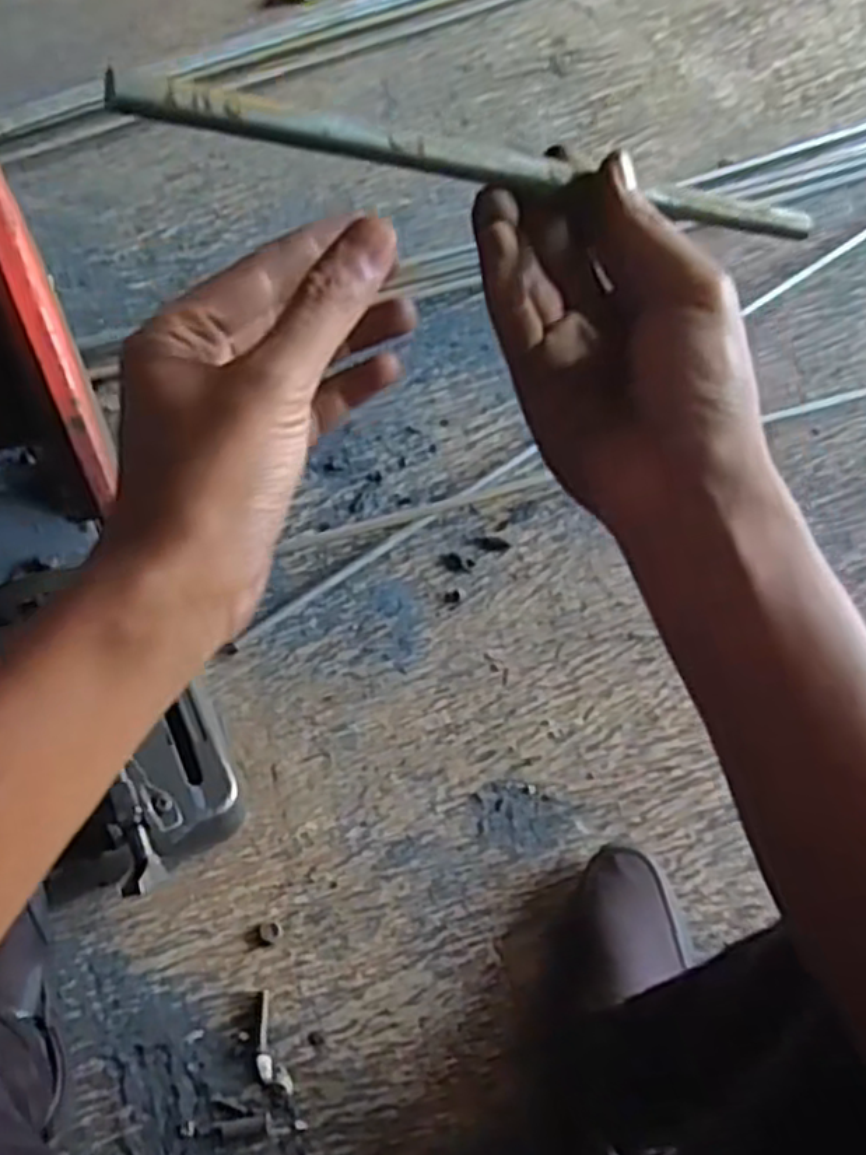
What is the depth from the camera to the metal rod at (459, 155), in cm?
32.2
